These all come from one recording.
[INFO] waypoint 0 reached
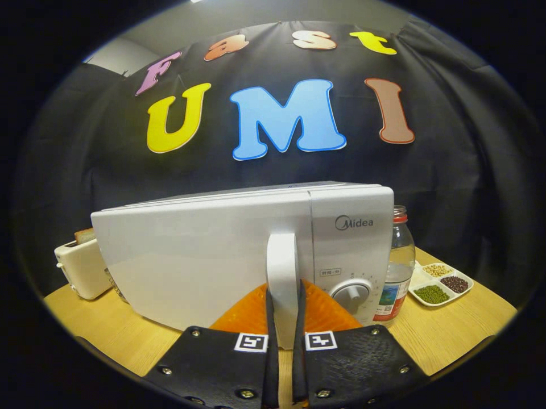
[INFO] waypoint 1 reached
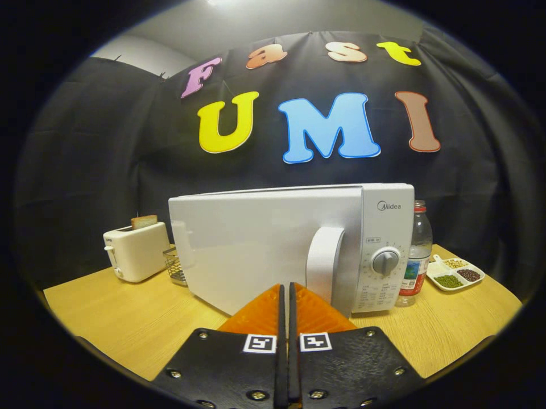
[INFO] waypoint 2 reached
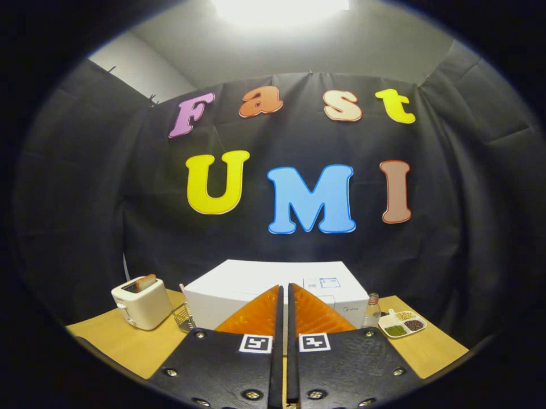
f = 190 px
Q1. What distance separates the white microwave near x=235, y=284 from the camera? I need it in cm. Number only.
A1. 38.8

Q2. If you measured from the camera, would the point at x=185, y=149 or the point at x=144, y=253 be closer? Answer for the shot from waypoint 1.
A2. point at x=144, y=253

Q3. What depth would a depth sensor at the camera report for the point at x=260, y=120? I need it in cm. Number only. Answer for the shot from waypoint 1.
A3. 64.2

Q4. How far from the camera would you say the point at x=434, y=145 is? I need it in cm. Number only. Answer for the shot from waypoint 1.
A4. 44.2

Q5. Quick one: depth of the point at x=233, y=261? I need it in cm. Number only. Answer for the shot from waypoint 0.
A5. 14.4

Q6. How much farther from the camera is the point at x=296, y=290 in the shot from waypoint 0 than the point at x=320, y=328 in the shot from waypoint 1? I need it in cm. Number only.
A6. 3.8

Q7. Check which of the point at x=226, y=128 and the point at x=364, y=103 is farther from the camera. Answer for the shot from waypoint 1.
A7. point at x=226, y=128

